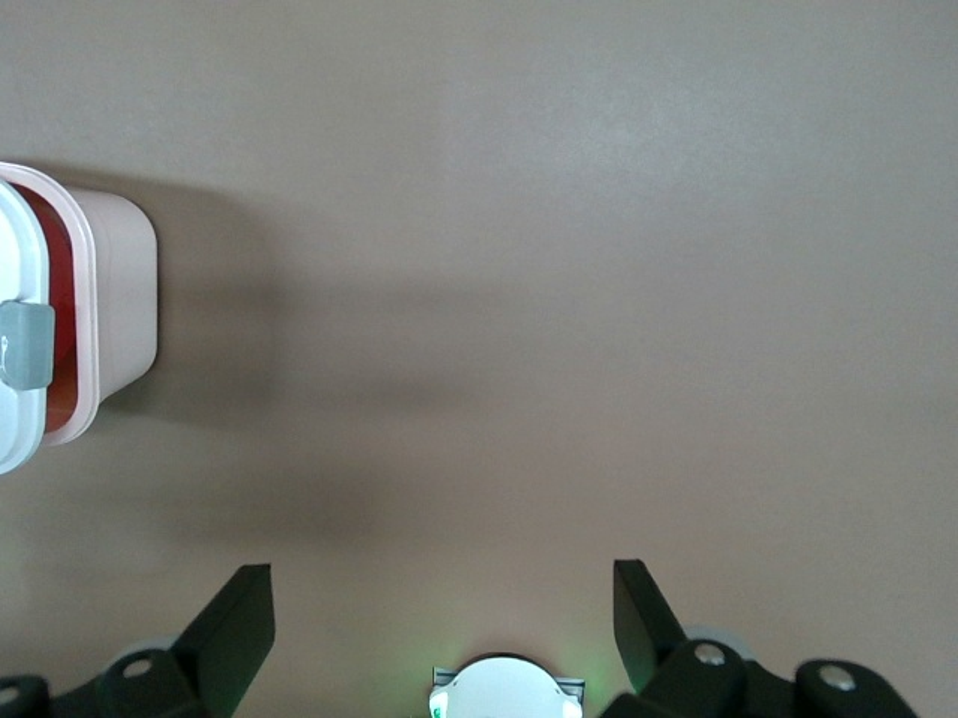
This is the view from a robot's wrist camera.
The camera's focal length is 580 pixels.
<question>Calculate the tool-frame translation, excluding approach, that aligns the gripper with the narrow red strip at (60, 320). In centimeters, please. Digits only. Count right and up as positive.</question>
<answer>(-32.1, 5.8)</answer>
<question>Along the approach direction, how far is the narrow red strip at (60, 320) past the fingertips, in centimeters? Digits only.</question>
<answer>30.3</answer>
